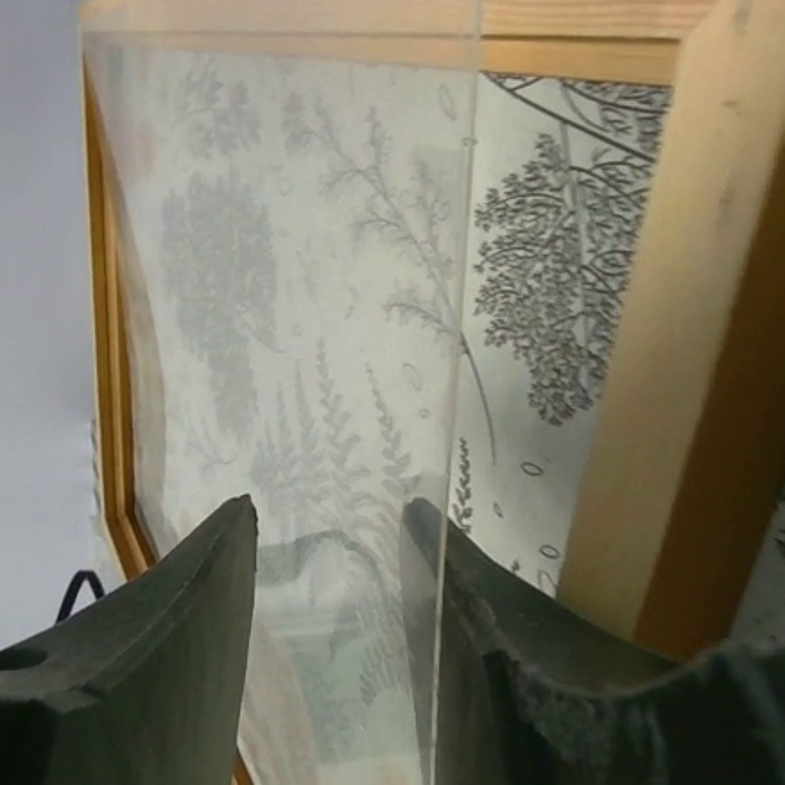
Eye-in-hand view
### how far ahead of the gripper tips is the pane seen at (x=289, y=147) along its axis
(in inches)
4.9

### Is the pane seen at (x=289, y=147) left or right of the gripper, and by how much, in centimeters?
left 1.2

